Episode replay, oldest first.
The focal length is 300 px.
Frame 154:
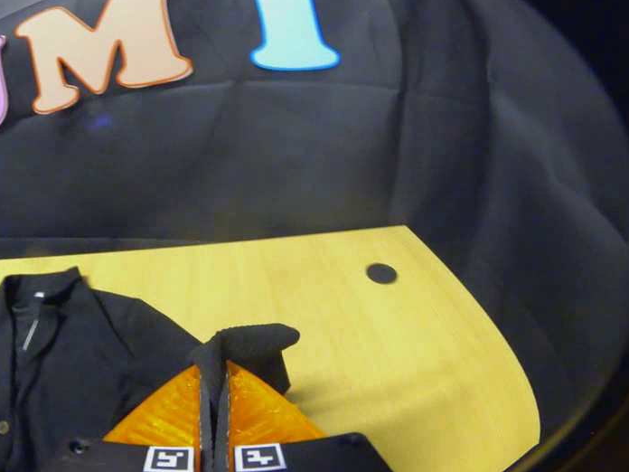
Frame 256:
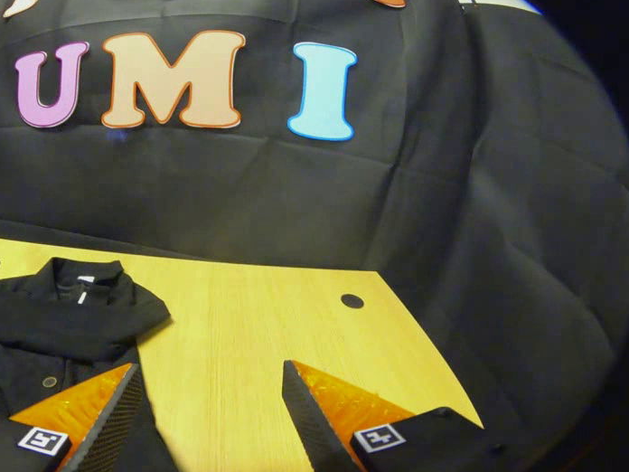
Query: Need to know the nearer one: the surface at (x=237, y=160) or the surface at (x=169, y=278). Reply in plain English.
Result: The surface at (x=169, y=278), by the look of it.
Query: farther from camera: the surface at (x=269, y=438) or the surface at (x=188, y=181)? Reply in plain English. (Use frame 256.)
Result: The surface at (x=188, y=181) lies farther out.
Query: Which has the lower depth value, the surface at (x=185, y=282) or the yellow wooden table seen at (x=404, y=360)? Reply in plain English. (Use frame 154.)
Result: The yellow wooden table seen at (x=404, y=360).
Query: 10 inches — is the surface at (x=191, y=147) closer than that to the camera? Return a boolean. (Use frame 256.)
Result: False
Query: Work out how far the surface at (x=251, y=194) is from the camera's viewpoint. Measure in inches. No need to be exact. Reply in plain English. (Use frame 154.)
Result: The surface at (x=251, y=194) sits about 23 inches away.
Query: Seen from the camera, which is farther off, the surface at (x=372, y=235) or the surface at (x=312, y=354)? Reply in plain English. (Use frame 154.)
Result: The surface at (x=372, y=235) is the more distant one.
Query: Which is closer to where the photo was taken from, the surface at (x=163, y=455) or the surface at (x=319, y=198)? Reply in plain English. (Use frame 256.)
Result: The surface at (x=163, y=455), it seems.
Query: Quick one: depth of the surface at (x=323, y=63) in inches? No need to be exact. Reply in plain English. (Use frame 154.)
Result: Maybe 19 inches.
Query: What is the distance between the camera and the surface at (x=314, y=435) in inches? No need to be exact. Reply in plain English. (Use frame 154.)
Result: About 3 inches.
